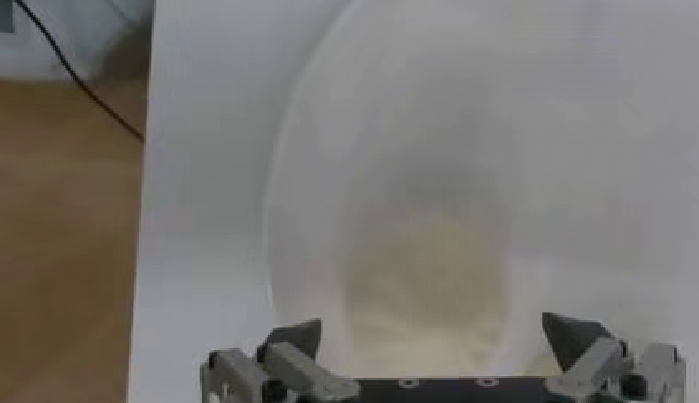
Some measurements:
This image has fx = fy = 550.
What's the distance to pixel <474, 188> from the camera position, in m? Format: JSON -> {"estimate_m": 0.264}
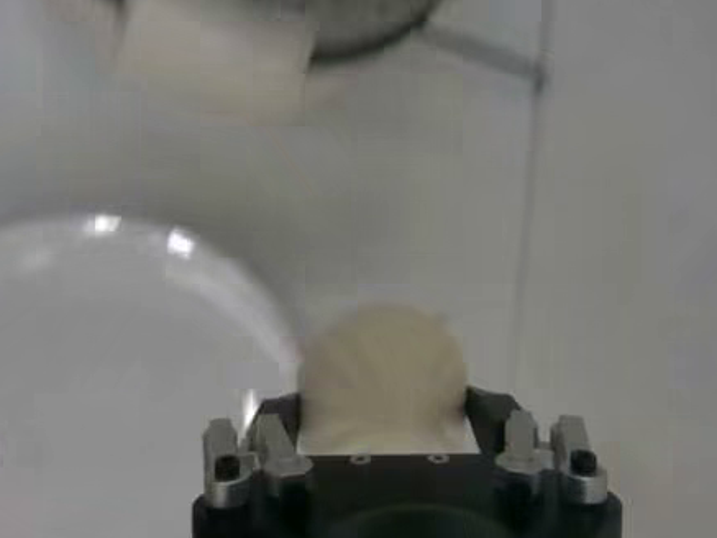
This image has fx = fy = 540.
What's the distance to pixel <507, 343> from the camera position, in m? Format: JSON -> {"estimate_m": 0.545}
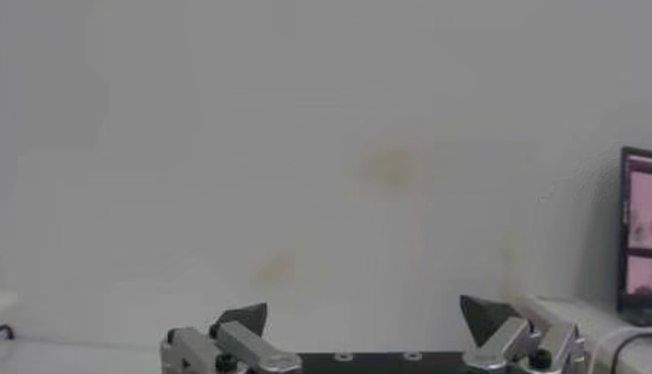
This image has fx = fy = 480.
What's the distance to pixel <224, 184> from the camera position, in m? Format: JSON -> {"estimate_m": 0.711}
